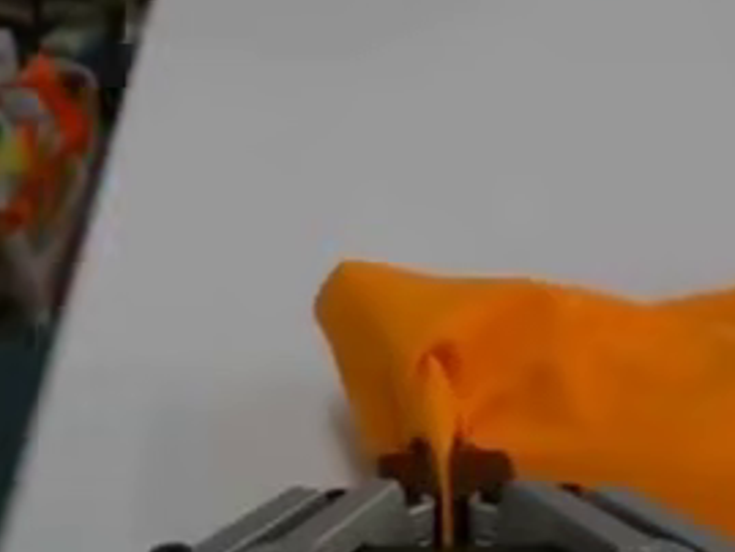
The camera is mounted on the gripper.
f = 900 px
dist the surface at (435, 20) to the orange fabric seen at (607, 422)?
29.5 cm

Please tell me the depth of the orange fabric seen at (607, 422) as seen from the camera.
27.1 cm

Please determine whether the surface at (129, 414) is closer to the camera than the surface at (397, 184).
Yes

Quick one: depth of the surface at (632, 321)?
28.7 cm

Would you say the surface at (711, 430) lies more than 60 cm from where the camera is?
No

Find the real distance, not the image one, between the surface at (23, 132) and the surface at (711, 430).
131.3 cm

